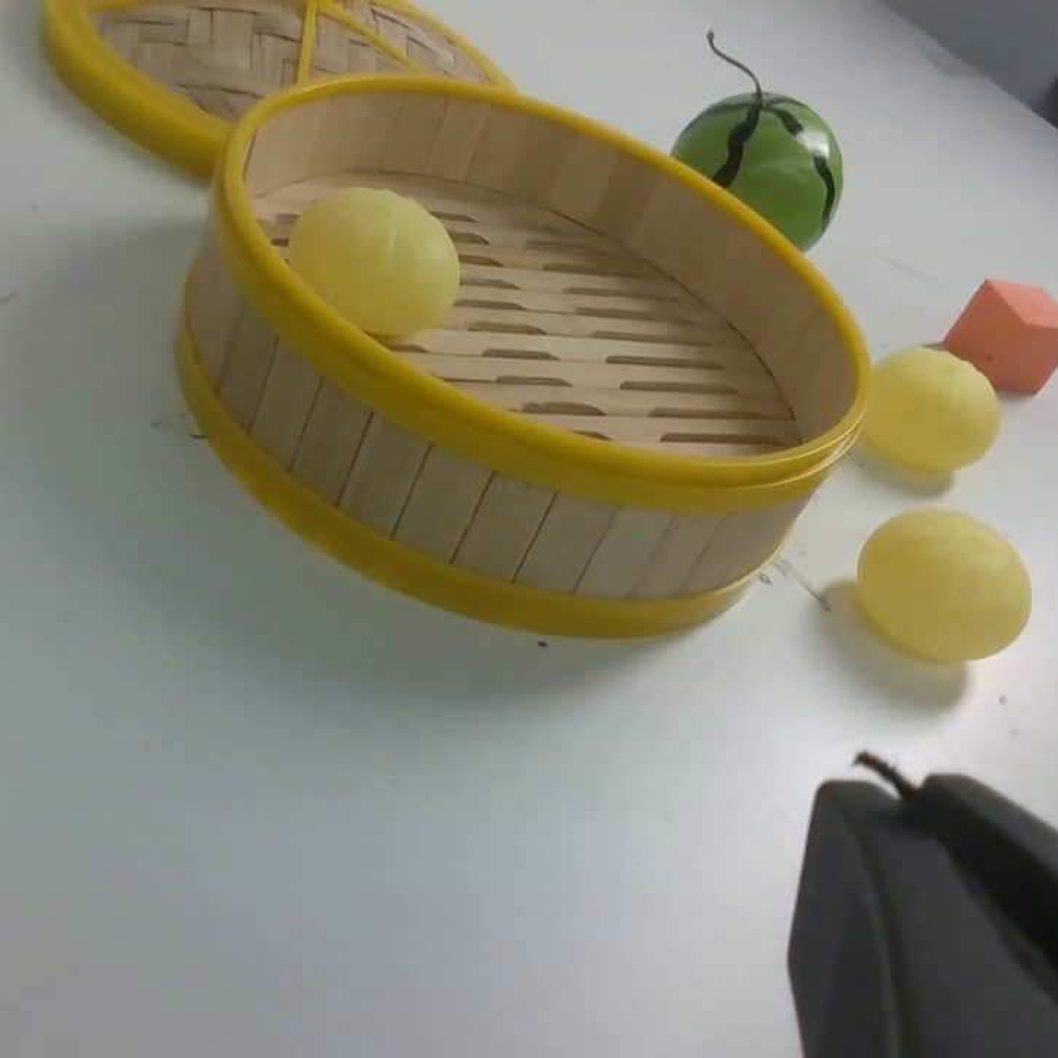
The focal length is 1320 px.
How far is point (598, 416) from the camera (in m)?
0.415
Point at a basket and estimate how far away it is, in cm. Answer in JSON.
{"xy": [553, 460], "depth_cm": 34.6}
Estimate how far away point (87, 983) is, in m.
0.270
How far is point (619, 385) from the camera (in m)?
0.433
